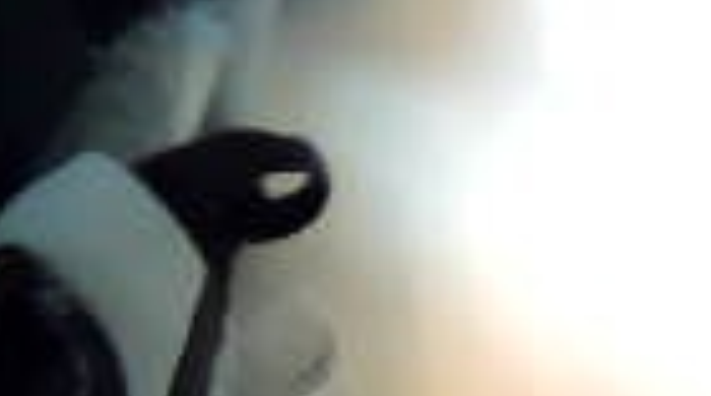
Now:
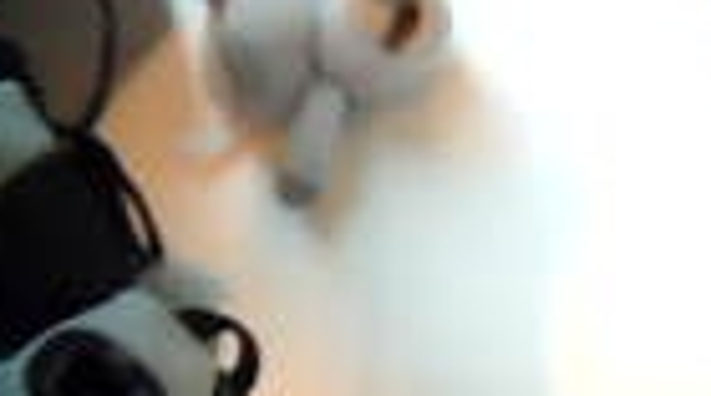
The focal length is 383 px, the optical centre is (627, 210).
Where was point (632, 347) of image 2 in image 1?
out of view
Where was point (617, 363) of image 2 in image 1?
out of view
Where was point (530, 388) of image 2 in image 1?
out of view
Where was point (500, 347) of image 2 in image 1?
out of view
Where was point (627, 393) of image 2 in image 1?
out of view
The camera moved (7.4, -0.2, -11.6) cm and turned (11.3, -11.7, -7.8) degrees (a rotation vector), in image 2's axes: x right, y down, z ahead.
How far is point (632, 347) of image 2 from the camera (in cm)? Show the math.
Match in image 1: out of view, so can't triangulate
Depth: about 23.6 cm
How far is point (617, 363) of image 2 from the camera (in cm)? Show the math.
Match in image 1: out of view, so can't triangulate
Depth: about 22.7 cm
